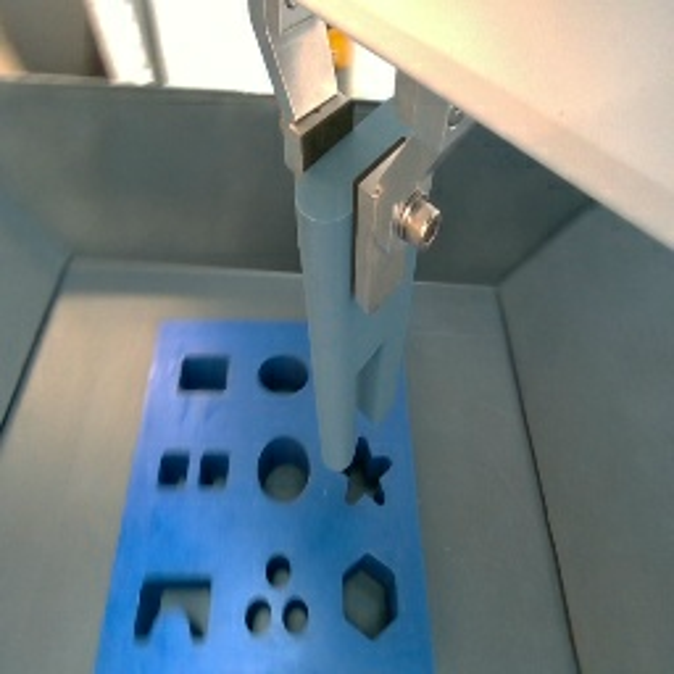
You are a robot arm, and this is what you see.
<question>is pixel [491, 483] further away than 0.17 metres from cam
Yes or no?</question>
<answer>yes</answer>
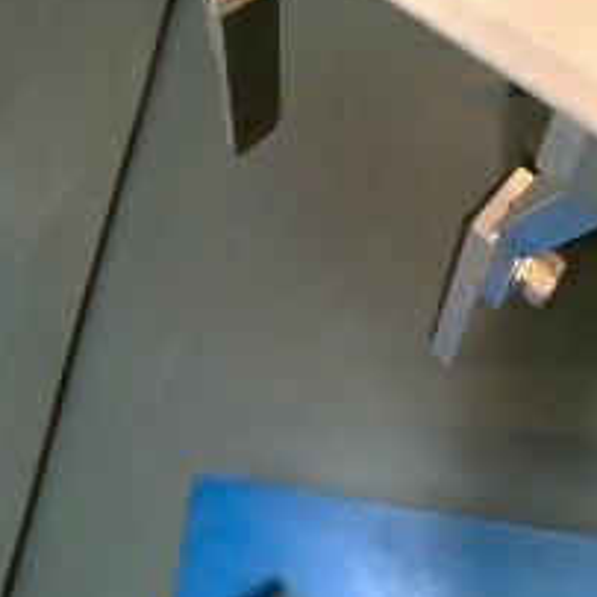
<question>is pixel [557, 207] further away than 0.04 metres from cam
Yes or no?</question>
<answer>yes</answer>
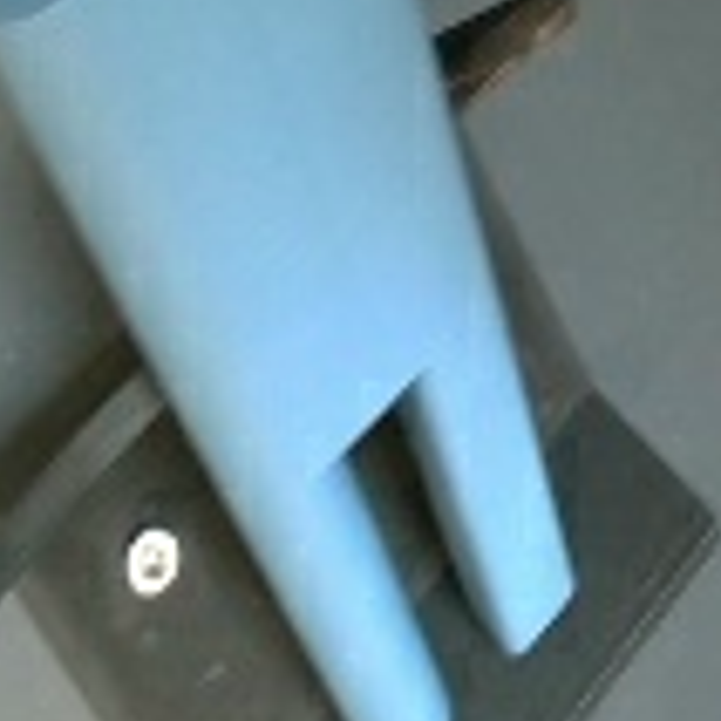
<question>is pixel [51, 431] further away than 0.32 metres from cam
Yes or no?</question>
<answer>no</answer>
